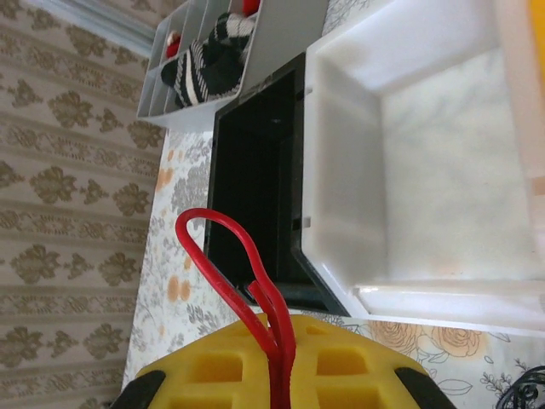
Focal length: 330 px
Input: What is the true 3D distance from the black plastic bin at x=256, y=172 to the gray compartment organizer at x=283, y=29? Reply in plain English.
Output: Measured in 3D, the distance from the black plastic bin at x=256, y=172 to the gray compartment organizer at x=283, y=29 is 0.136 m.
